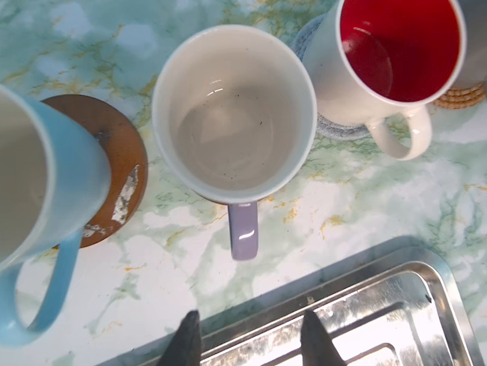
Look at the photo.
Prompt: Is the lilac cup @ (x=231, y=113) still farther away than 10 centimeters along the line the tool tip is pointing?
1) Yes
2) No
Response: 1

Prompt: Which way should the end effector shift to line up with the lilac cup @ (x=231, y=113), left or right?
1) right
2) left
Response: 2

